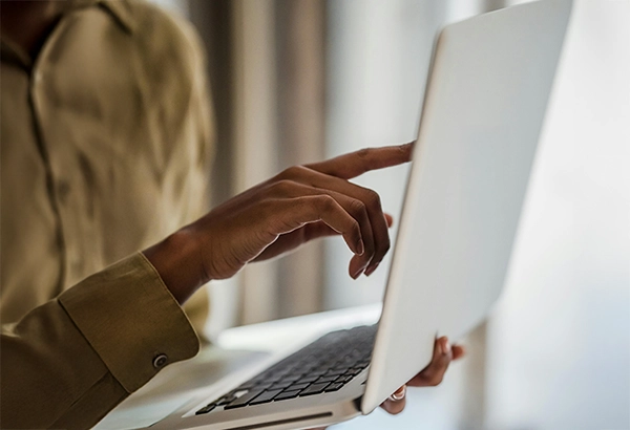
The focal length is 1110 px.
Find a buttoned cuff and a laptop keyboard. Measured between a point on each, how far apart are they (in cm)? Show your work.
Buttoned cuff: at (131, 320), depth ≈ 78.3 cm
Laptop keyboard: at (305, 370), depth ≈ 82.0 cm
Offset across the image ≈ 12.9 cm
Depth offset = 82.0 - 78.3 = 3.7 cm
Total distance = sqrt(offset across the image^2 + depth offset^2) = sqrt(12.9^2 + 3.7^2) = 13.4 cm
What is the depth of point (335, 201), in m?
0.73
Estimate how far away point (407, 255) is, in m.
0.66
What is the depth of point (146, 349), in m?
0.79
